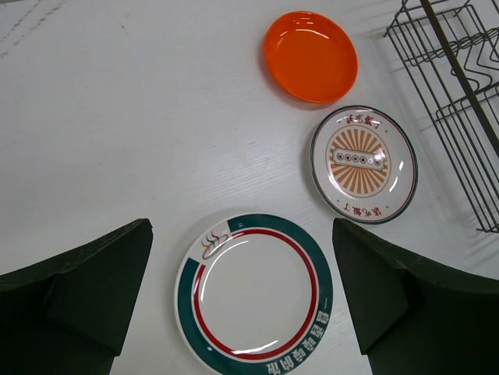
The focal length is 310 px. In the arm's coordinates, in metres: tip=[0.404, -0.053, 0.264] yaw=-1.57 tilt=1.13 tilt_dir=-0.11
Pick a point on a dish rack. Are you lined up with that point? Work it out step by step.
Dish rack: at (446, 43)
Where the gripper would land if lowered straight down: (203, 248)
Error right in the image ~ 0.306 m
Error up in the image ~ 0.267 m
Image right, in the arm's axes = (cos(yaw), sin(yaw)) = (cos(-1.57), sin(-1.57)) = (0.001, -1.000)
Image up, in the arm's axes = (-sin(yaw), cos(yaw)) = (1.000, 0.001)
Move = error right * image right + error up * image up = 0.306 * (0.001, -1.000) + 0.267 * (1.000, 0.001) = (0.267, -0.306) m
New position = tip + move = (0.404, -0.053) + (0.267, -0.306) = (0.671, -0.359) m
Distance to move = sqrt(0.267**2 + (-0.306)**2) = 0.406 m
Lined up (within 0.02 m)? 0.406 >= 0.02, so no
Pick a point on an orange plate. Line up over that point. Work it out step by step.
Orange plate: at (310, 58)
Where the gripper would land if lowered straight down: (203, 248)
Error right in the image ~ 0.154 m
Error up in the image ~ 0.288 m
Image right, in the arm's axes = (cos(yaw), sin(yaw)) = (cos(-1.57), sin(-1.57)) = (0.001, -1.000)
Image up, in the arm's axes = (-sin(yaw), cos(yaw)) = (1.000, 0.001)
Move = error right * image right + error up * image up = 0.154 * (0.001, -1.000) + 0.288 * (1.000, 0.001) = (0.288, -0.154) m
New position = tip + move = (0.404, -0.053) + (0.288, -0.154) = (0.692, -0.207) m
Distance to move = sqrt(0.288**2 + (-0.154)**2) = 0.327 m
Already lined up (within 0.02 m)? 0.327 >= 0.02, so no
